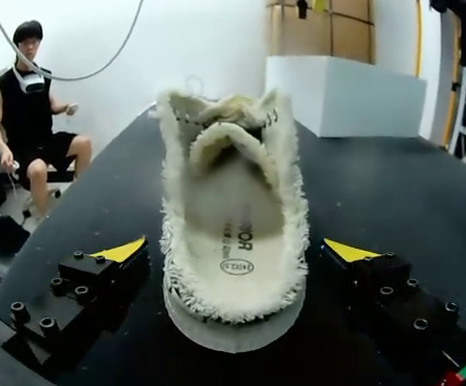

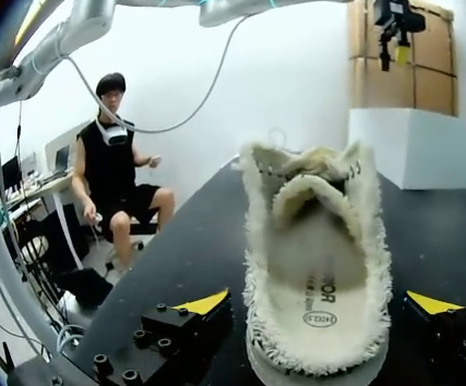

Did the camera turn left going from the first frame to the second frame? Yes.
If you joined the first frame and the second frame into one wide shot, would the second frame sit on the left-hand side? Yes.
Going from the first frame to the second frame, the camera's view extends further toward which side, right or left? Left.
